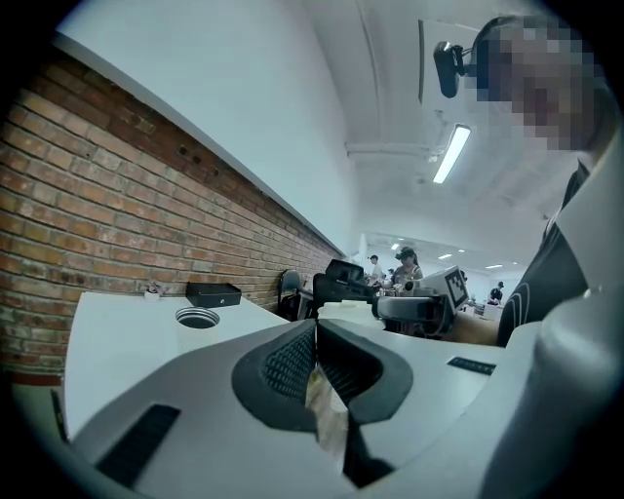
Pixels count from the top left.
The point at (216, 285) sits 681 mm from the camera.
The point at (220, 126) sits 418 mm from the camera.
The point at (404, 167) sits 2122 mm from the camera.
